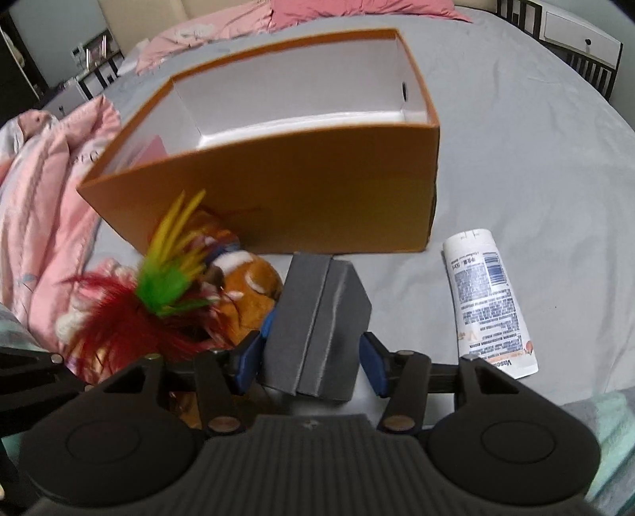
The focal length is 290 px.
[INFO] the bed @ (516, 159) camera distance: 26.0cm.
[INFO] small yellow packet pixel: Not in view.
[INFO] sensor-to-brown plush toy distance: 18.0cm.
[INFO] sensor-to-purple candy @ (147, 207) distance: Not found.
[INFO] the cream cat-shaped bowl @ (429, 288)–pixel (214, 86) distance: Not in view.
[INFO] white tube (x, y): (486, 301)
